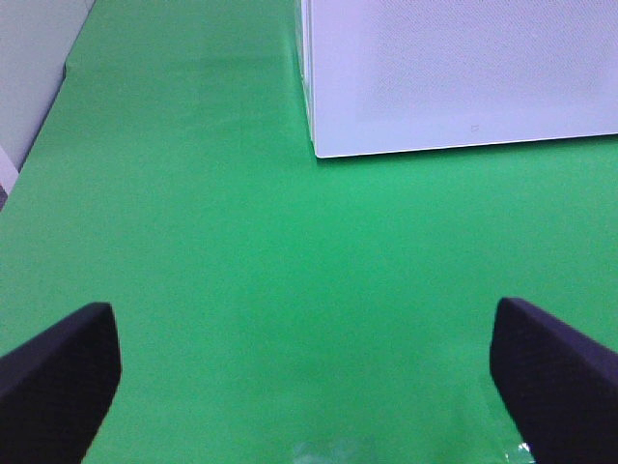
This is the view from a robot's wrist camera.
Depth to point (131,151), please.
Looks like 59.0cm.
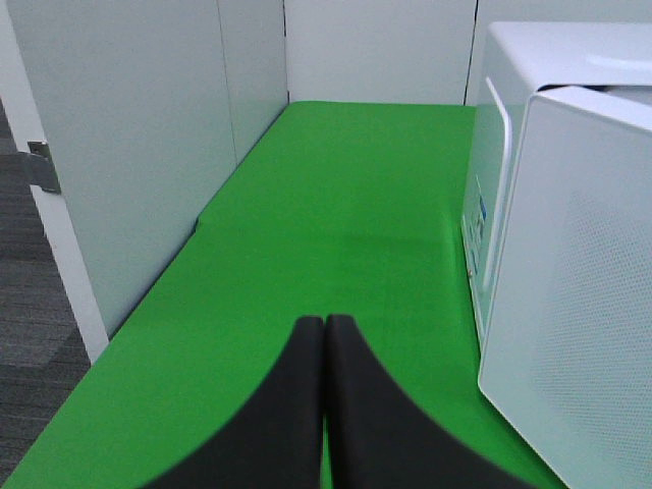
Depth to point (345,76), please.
Looks like 100.9cm.
